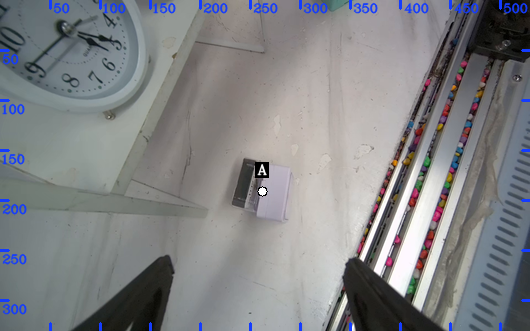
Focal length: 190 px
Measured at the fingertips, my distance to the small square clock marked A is 0.122 m.
